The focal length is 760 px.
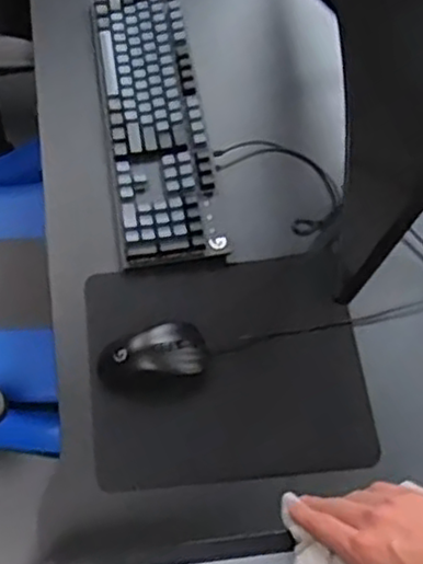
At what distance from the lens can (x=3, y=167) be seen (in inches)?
48.56

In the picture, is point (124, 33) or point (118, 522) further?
point (124, 33)

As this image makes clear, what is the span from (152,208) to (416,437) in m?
0.41

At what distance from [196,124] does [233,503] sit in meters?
0.45

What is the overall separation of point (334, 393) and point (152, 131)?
1.260ft

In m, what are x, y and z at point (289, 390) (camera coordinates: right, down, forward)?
(0.081, 0.114, 0.810)

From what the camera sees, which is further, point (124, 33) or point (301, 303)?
point (124, 33)

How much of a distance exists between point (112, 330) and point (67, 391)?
0.09 metres

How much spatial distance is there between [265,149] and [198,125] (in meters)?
0.09

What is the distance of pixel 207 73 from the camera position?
3.718 ft

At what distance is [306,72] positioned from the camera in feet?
3.47

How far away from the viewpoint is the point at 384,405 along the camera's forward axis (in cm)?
93.7

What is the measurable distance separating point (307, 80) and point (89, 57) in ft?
0.99

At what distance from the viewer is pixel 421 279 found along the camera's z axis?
2.970ft

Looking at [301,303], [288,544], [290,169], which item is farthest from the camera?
[290,169]

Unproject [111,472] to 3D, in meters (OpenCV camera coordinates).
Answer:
(-0.106, 0.200, 0.790)

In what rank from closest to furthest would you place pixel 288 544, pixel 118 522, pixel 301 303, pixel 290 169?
pixel 288 544 < pixel 118 522 < pixel 301 303 < pixel 290 169

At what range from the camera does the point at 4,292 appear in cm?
105.2

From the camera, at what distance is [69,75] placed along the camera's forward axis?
0.98 m

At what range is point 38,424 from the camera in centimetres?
99.5

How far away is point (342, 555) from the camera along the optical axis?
0.57m

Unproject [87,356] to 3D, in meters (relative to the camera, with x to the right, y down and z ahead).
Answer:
(-0.139, 0.083, 0.836)

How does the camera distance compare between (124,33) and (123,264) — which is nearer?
(123,264)
